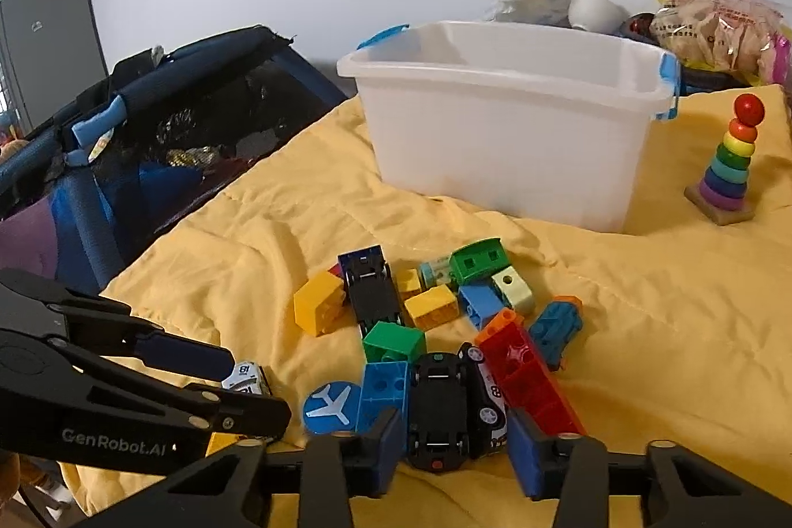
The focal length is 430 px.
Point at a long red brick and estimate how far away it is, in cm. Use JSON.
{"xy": [529, 378], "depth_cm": 20.9}
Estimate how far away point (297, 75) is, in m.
0.729
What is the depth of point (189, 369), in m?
0.185
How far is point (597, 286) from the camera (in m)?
0.290
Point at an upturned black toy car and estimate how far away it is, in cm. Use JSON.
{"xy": [440, 413], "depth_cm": 21.3}
